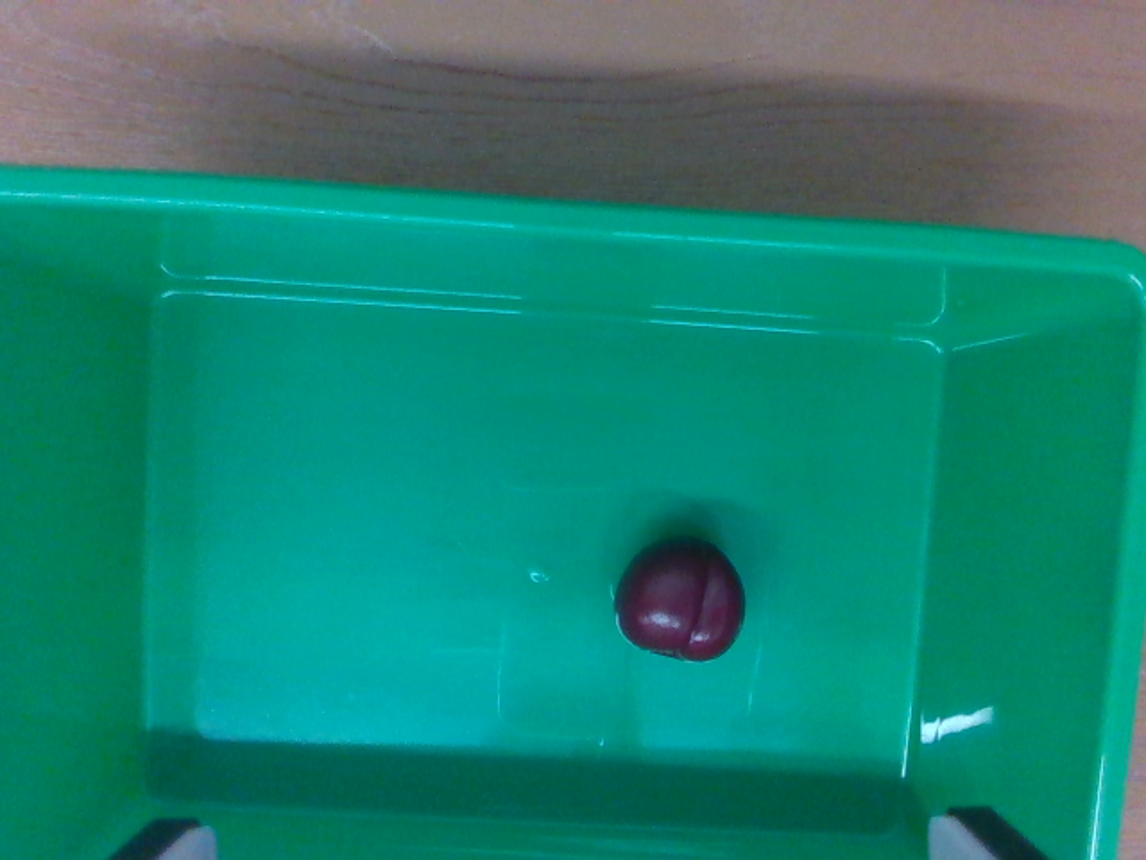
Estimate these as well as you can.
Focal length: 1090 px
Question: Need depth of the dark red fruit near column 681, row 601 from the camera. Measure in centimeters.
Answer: 44.7 cm.

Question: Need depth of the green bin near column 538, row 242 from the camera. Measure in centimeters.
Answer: 35.4 cm.

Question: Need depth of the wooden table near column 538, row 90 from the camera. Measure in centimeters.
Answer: 46.2 cm.

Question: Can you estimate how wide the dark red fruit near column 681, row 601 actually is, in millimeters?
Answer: 53 mm.

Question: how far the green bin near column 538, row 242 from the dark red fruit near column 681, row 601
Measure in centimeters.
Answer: 16.9 cm.

